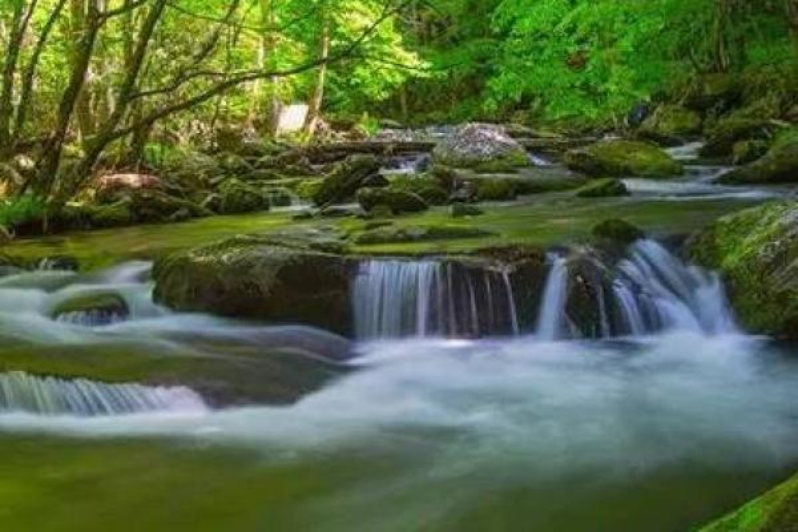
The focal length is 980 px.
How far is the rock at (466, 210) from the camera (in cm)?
1122.7
